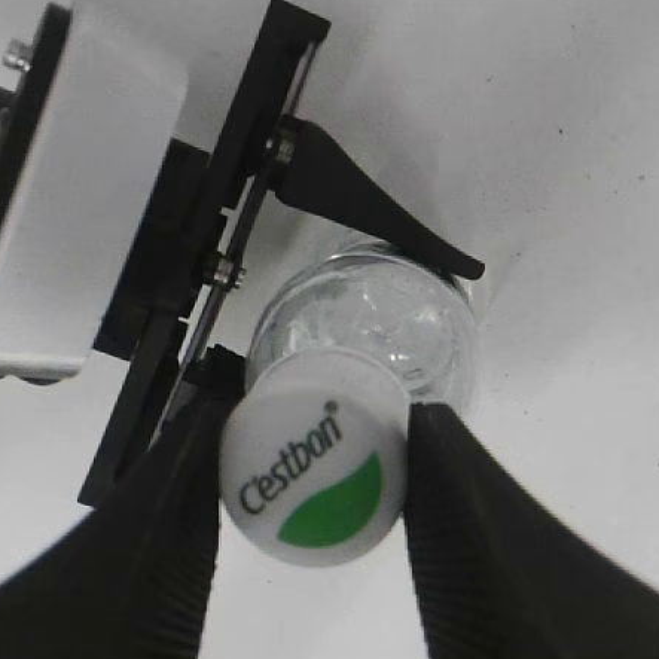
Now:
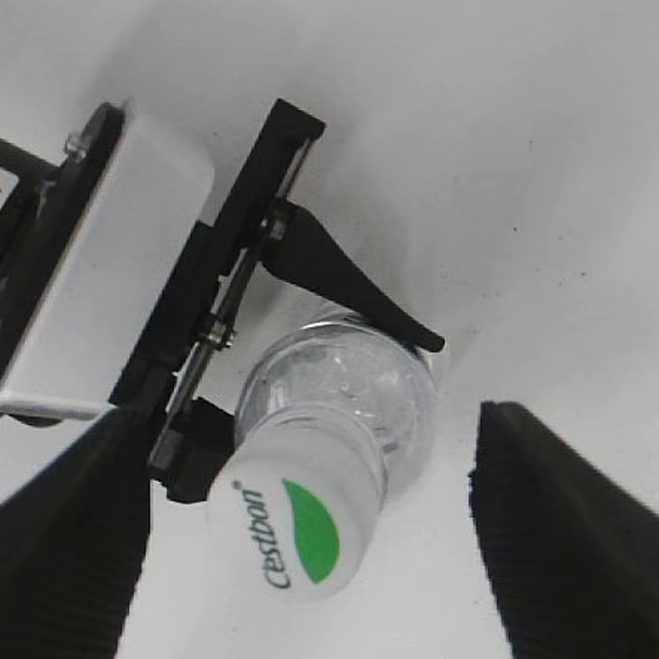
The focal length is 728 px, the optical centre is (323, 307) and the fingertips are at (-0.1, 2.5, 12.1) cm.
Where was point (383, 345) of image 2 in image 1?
[414, 276]
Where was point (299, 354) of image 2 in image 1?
[319, 291]
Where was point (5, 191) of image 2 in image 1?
out of view
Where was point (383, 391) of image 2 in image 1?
[417, 329]
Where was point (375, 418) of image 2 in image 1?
[411, 360]
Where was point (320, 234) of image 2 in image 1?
[334, 152]
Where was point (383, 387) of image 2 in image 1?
[417, 324]
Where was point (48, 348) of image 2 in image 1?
[11, 298]
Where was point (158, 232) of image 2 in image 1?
[129, 153]
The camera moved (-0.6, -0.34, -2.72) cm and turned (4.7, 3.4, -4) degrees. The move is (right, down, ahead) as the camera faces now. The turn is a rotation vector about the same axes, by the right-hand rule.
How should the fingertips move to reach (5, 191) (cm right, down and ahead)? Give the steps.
In image 1: out of view, so can't triangulate
Depth ~ 21.6 cm
Right of the camera = (x - centre x) * depth / focal length = (5 - 323) * 21.6 / 728 = -9.4 cm
Down from the camera = (y - centre y) * depth / focal length = (191 - 307) * 21.6 / 728 = -3.4 cm
Offset = (right, down, depth) - fingertips = (-9.4, -3.4, 21.6) - (-0.1, 2.5, 12.1) = (-9.3, -5.9, 9.5) cm
Is that point where the fingertips would close? no
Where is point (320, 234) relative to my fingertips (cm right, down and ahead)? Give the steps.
In image 1: (334, 152)
Lens distortion: small
Without the rotation = (334, 152) rotated by (-4.7, -3.4, 4) degrees = (300, 213)
Parallax in y = 213 - 234 = -21 px
Pixels from centre = 213 - 307 = -94 px
Depth = (focal length * move down - pixels from centre * move ahead) / parallax = (728 * (-0.34) - (-94) * (-2.72)) / (-21) = (-247.52 - 255.68) / (-21) = -503.2 / (-21) = 24.0 cm
Right of the camera = (x - centre x) * depth / focal length = (320 - 323) * 24.0 / 728 = -0.1 cm
Down from the camera = (y - centre y) * depth / focal length = (234 - 307) * 24.0 / 728 = -2.4 cm
Offset = (right, down, depth) - fingertips = (-0.1, -2.4, 24.0) - (-0.1, 2.5, 12.1) = (0.0, -4.9, 11.9) cm
Is that point where the fingertips would close? no
